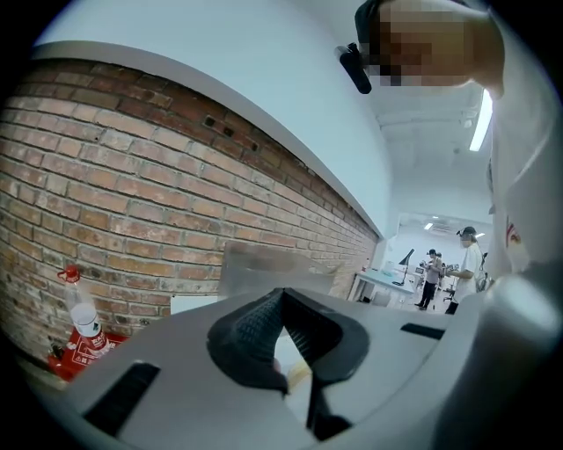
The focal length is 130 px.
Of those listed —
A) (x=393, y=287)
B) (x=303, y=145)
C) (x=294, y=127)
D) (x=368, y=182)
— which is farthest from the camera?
(x=393, y=287)

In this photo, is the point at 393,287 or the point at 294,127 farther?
the point at 393,287

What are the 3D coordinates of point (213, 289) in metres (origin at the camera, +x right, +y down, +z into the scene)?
(-0.268, 0.258, 0.462)

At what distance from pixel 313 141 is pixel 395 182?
305.5 cm

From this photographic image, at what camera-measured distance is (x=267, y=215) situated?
0.586m

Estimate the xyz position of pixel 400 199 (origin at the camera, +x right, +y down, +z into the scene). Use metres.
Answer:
(2.521, -0.542, 2.232)

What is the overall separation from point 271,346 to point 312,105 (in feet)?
2.492

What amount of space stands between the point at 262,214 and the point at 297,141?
0.329 m

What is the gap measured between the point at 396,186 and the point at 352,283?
7.661 ft

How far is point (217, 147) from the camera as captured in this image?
40.0 cm

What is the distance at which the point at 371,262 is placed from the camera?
239.0 cm

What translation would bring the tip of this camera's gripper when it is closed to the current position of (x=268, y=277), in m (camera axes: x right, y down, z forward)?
(-0.036, 0.064, 0.174)

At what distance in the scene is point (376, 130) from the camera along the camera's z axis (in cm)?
121.5

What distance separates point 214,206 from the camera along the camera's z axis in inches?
16.98

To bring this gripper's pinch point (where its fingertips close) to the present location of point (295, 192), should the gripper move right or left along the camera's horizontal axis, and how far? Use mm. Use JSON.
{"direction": "right", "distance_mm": 63}

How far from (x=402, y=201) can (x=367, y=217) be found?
1.945 meters

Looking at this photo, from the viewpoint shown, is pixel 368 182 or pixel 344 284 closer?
pixel 368 182

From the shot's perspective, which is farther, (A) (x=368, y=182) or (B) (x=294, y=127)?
(A) (x=368, y=182)

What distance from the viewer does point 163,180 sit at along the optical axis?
1.026 ft

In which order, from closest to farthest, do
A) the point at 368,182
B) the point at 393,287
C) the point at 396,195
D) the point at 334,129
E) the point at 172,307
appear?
the point at 172,307, the point at 334,129, the point at 368,182, the point at 393,287, the point at 396,195

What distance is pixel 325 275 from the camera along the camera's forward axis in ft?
1.300

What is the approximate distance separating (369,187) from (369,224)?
61.1 cm

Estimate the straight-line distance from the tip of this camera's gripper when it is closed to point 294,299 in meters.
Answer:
0.019

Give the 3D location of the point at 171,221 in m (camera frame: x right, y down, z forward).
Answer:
(-0.344, -0.009, 0.346)

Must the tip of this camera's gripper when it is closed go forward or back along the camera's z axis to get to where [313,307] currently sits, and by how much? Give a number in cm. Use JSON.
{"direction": "back", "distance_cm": 3.4}

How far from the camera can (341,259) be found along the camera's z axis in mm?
1227

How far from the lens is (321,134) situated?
20.97 inches
